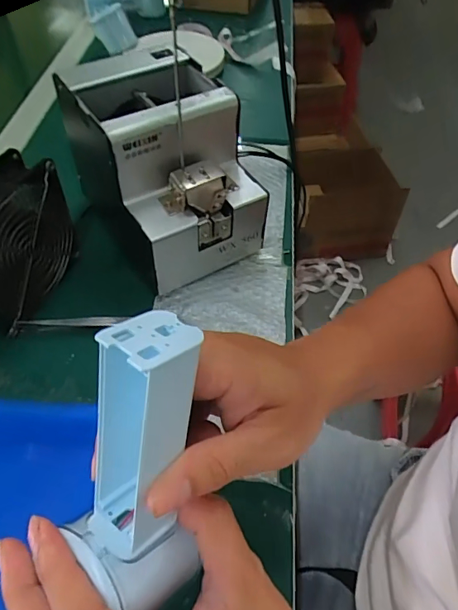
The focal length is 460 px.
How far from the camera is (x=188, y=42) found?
78.4cm

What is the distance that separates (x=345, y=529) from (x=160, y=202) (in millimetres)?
367

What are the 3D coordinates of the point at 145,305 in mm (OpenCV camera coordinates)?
(-91, 0, 503)

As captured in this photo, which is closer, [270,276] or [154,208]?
[154,208]

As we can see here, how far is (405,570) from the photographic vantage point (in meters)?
0.331

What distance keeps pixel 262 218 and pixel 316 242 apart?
1016 millimetres

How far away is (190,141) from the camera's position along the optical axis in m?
0.407

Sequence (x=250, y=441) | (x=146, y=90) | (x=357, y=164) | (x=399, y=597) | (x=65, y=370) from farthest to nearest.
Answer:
(x=357, y=164)
(x=146, y=90)
(x=65, y=370)
(x=399, y=597)
(x=250, y=441)

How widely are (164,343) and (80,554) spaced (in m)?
0.099

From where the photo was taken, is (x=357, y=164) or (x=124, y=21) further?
(x=357, y=164)

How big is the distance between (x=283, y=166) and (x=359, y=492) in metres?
0.386

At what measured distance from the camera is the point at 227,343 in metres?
0.212

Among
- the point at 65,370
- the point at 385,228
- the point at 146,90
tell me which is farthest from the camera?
the point at 385,228

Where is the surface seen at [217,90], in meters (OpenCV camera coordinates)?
(-0.010, -0.193, 0.415)

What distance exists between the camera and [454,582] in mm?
287

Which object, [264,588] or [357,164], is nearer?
[264,588]

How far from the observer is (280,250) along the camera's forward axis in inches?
19.49

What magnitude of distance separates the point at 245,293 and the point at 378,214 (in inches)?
44.18

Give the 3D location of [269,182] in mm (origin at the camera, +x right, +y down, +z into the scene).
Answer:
(50, -149, 561)

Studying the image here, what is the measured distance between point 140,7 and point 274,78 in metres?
0.307

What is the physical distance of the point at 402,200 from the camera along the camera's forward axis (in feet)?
4.714

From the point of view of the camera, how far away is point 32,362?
40.3 cm

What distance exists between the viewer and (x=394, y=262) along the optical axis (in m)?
1.526
